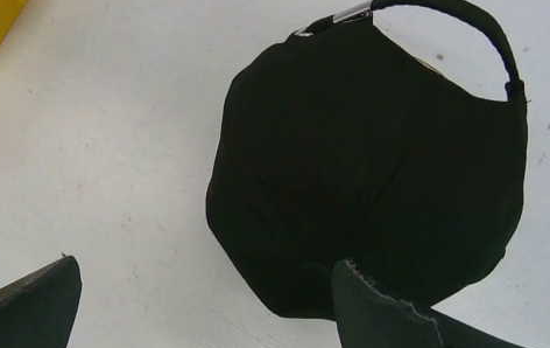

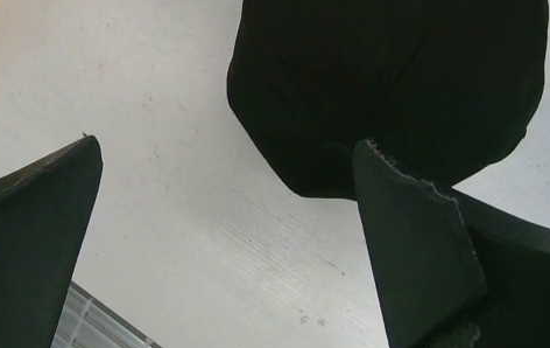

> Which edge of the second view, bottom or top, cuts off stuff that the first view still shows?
top
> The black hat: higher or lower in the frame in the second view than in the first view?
higher
